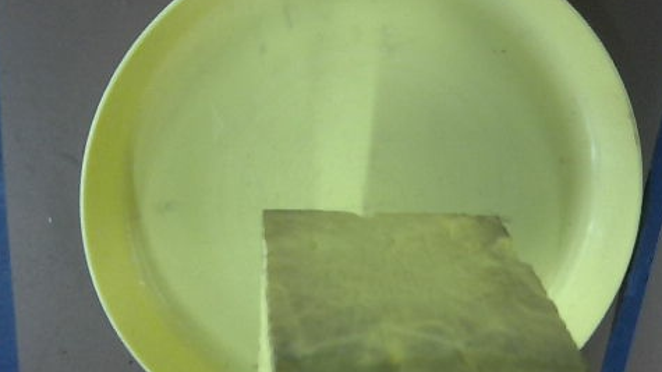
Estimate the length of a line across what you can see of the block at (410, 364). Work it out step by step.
Actual span ≈ 5.7 cm
Opposite edges: (271, 364), (583, 364)
Apparent span = 583 - 271 = 312 px
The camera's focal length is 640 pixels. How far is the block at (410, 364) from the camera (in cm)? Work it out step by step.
Depth = focal length · actual span / apparent span = 640 · 5.7 / 312 = 11.7 cm
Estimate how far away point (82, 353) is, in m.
0.24
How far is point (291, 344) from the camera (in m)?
0.12
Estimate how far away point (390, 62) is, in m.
0.21
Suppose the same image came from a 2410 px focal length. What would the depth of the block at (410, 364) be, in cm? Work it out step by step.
Depth = focal length · actual span / apparent span = 2410 · 5.7 / 312 = 44.0 cm
